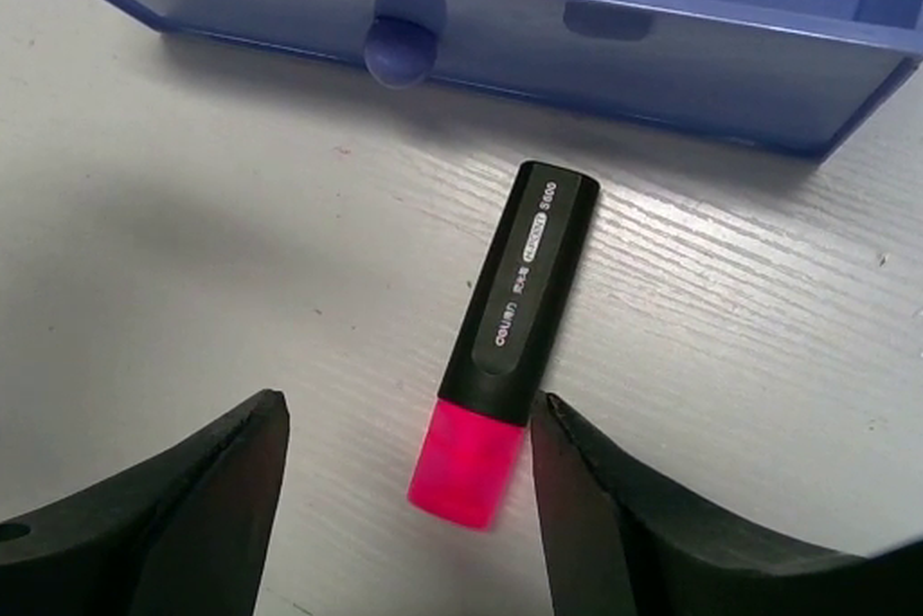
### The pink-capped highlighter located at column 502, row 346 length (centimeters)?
10 centimeters or so.

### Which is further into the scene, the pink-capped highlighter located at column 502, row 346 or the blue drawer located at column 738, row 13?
Farther: the pink-capped highlighter

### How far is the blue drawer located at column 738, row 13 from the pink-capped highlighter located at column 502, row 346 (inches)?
Approximately 4 inches.

